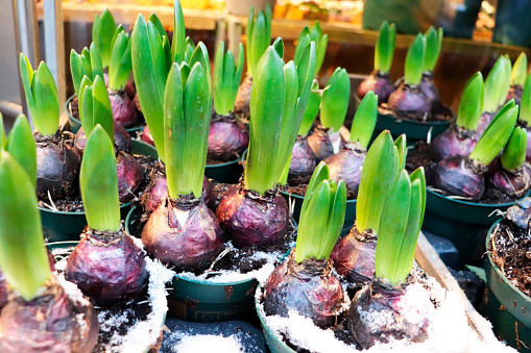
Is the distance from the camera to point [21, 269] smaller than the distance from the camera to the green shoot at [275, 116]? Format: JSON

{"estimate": true}

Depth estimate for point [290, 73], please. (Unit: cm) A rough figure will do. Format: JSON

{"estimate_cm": 52}

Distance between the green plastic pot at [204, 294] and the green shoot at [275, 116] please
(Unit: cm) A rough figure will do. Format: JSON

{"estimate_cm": 14}

